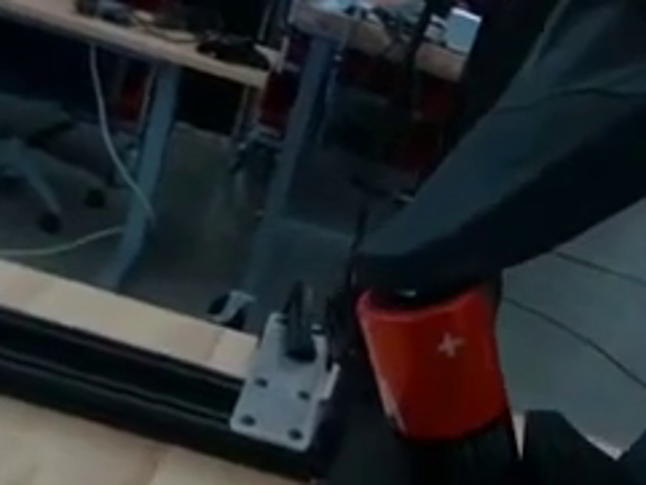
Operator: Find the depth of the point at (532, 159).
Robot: 0.094 m
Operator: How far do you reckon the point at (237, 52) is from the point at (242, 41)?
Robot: 0.081 m
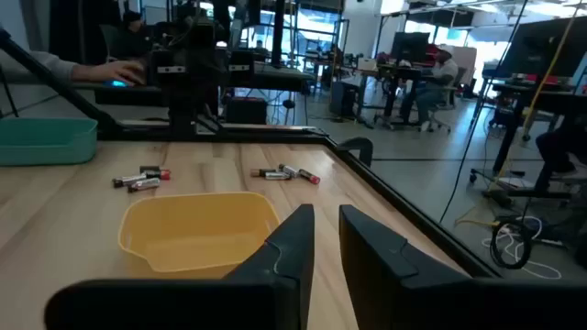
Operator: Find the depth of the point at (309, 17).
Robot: 4.762 m
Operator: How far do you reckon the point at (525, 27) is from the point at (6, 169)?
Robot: 3.239 m
